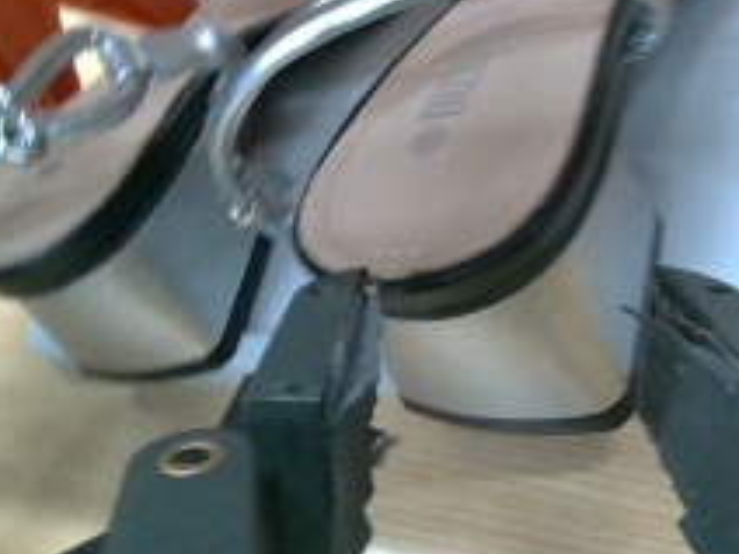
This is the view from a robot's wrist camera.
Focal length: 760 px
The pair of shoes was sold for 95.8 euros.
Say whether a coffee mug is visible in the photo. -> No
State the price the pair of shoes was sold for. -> 95.8 euros
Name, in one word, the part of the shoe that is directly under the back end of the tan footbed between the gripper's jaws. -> Heel
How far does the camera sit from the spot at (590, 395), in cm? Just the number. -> 12.6
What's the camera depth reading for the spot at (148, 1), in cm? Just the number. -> 28.5
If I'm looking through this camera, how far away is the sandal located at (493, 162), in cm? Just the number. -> 12.9
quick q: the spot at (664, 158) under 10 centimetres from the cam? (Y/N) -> N.
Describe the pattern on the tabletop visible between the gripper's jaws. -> Wood grain lines
